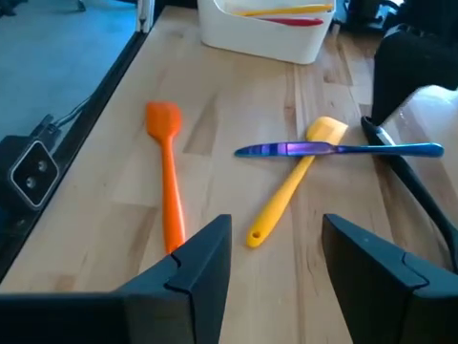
fingertip-to-white bin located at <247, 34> displacement (inches; positive means right and down and forward):
-0.7, -3.4, +15.3
the yellow handle located at <268, 218> depth along approach from fingertips (inches):
5.8
closer to gripper tips (the orange spatula located at <162, 110>, the blue utensil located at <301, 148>):
blue utensil
